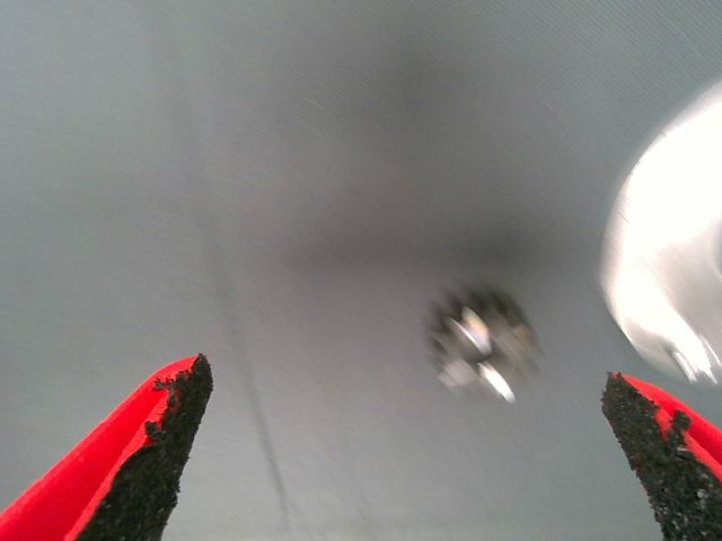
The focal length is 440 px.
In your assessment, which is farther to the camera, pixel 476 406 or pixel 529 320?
pixel 476 406

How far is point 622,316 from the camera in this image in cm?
18.4

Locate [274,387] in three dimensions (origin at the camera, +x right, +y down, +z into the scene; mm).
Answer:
(-45, 54, 211)

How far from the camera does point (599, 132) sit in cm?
15.6

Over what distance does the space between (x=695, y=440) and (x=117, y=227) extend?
0.189 m

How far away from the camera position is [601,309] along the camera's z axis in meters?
0.191

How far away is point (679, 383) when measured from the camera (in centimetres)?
20.9

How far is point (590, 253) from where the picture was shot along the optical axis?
0.178 metres

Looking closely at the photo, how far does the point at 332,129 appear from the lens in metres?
0.155

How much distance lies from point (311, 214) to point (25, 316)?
138 millimetres

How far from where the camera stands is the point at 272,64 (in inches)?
5.70

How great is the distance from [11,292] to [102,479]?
167 millimetres

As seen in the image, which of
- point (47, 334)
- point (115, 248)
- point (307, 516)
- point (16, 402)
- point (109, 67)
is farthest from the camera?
point (307, 516)

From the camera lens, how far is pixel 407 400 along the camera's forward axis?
216 millimetres

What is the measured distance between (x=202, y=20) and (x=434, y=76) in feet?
0.253

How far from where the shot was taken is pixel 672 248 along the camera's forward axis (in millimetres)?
169

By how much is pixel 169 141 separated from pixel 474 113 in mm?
108

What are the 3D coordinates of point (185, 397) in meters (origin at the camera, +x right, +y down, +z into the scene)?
(-0.035, 0.023, 0.083)

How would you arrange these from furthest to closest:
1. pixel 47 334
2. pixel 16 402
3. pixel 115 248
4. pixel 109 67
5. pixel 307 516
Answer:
pixel 307 516 > pixel 16 402 > pixel 47 334 > pixel 115 248 > pixel 109 67

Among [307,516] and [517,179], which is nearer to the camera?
[517,179]

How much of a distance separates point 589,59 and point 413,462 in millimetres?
203

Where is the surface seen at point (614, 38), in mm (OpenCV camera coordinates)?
(80, -77, 142)

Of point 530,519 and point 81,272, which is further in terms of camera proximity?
point 530,519
